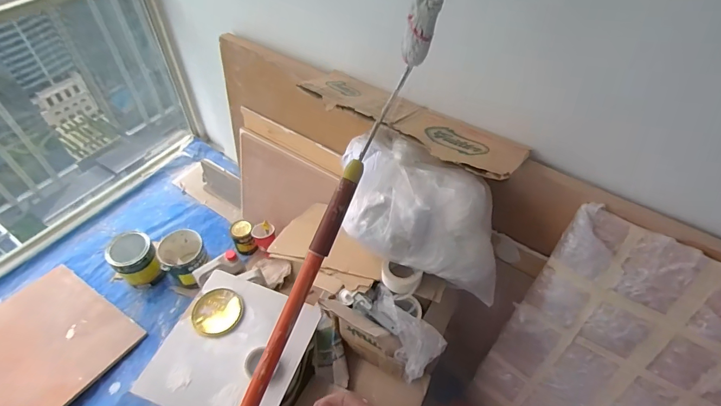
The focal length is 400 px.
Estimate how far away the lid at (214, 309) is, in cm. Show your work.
Edge pixels: (191, 312), (243, 312)
Physical size ≈ 16.3 cm
Size in pixels = 243 - 191 = 52 px
Depth = focal length · physical size / size in pixels = 400 · 16.3 / 52 = 125.4 cm
